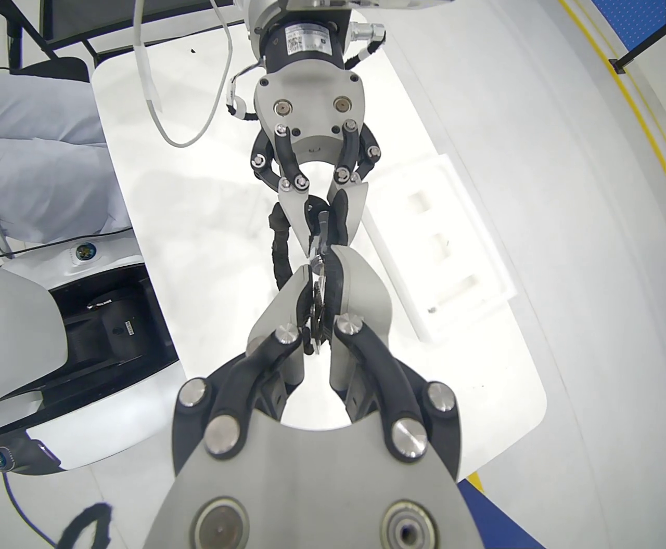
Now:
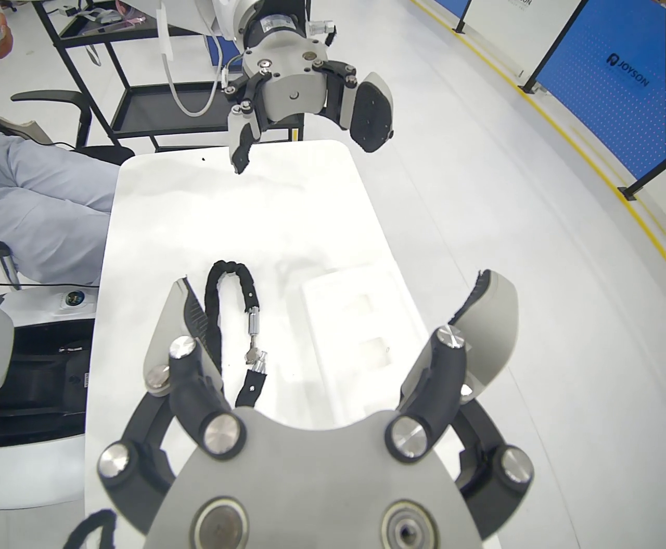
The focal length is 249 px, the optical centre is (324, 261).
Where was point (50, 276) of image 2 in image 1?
[53, 232]
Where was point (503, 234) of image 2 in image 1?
[503, 117]
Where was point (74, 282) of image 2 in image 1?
[78, 235]
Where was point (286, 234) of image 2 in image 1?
hidden
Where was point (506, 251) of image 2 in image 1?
[505, 136]
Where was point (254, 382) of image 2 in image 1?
[332, 293]
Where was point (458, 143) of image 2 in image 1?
[452, 7]
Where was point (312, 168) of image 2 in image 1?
hidden
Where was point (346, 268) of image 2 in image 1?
[391, 168]
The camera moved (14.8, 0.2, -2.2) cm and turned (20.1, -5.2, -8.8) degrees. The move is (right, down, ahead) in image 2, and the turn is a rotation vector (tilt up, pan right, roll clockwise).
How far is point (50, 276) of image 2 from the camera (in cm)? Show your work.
Match in image 1: (53, 232)
Lens distortion: too large to triangulate
Estimated depth ≈ 58.1 cm
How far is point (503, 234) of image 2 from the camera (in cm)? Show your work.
Match in image 1: (503, 117)
Lens distortion: too large to triangulate
Estimated depth ≈ 140.6 cm
